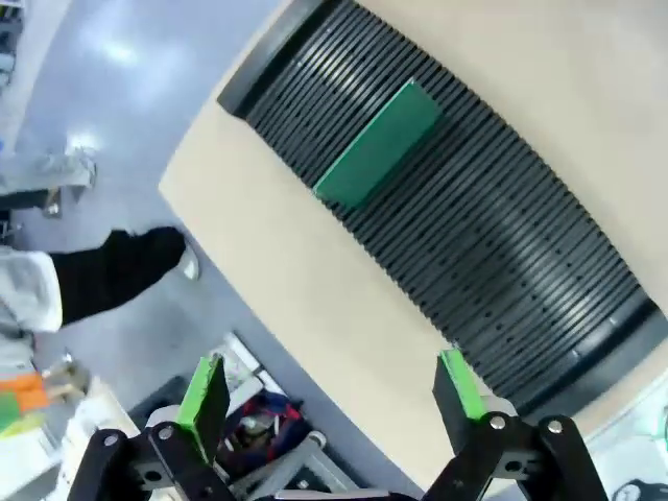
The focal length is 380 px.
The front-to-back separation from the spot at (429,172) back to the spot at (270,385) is 124 cm.
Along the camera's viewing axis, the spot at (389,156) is 33 cm out.
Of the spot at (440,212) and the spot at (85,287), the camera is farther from the spot at (85,287).
